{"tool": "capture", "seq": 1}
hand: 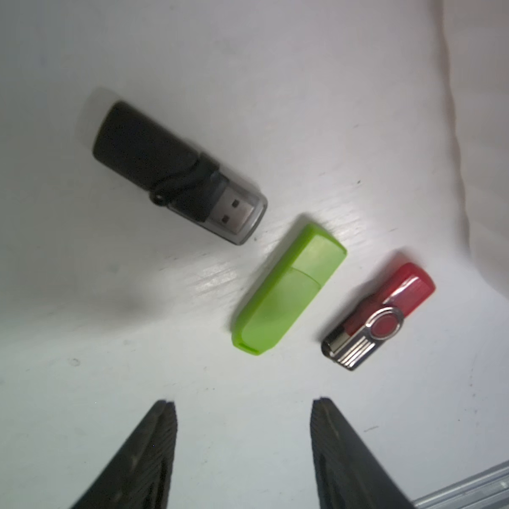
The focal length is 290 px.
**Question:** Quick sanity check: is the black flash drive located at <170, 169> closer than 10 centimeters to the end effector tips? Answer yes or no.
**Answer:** Yes

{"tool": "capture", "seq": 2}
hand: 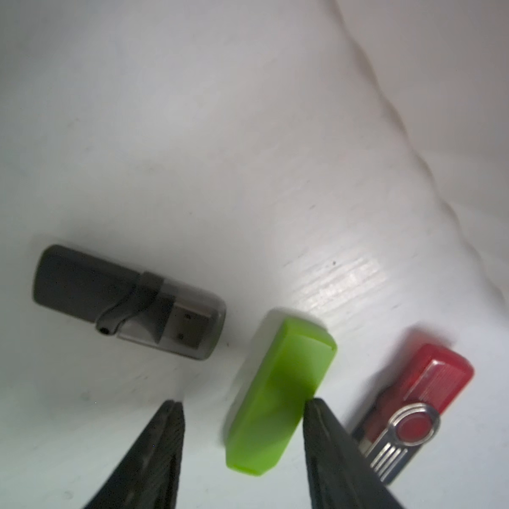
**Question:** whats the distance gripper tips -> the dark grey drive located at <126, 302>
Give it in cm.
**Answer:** 5.2

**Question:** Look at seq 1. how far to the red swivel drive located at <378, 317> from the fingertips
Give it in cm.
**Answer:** 6.8

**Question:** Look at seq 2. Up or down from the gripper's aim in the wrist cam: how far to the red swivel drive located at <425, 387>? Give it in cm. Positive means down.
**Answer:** -0.7

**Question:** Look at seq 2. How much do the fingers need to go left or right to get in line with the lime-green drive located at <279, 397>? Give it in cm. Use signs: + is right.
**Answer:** 1.0

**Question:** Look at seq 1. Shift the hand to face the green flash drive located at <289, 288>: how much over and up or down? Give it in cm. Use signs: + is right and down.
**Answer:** [1.6, -2.6]

